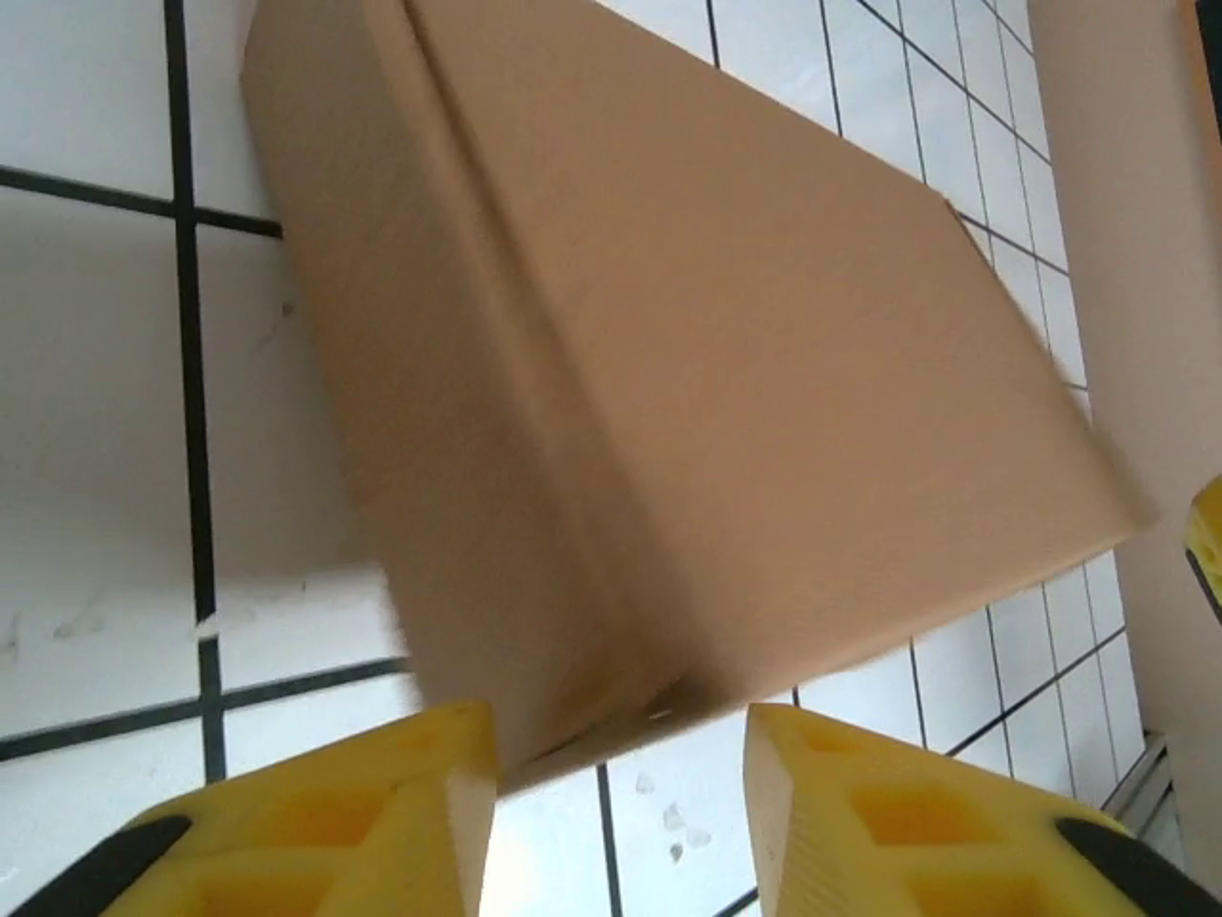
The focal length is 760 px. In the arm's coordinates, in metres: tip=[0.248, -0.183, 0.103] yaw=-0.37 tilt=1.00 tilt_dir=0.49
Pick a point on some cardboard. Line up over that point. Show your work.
Cardboard: pixel (701, 415)
Going straight down, the gripper lands at: (618, 738)
Gap right in the picture ≈ 0.024 m
Gap up in the picture ≈ 0.047 m
Picture right, in the arm's axes = (cos(yaw), sin(yaw)) = (cos(-0.37), sin(-0.37)) = (0.932, -0.362)
Picture up, in the arm's axes = (-sin(yaw), cos(yaw)) = (0.362, 0.932)
Move = gap right × picture right + gap up × picture up = 0.024 × (0.932, -0.362) + 0.047 × (0.362, 0.932) = (0.039, 0.035) m
New position = tip + move = (0.248, -0.183) + (0.039, 0.035) = (0.287, -0.148) m
Length of the move = √(0.039² + 0.035²) = 0.052 m
Lined up already (within 0.02 m)? 0.052 ≥ 0.02, so no
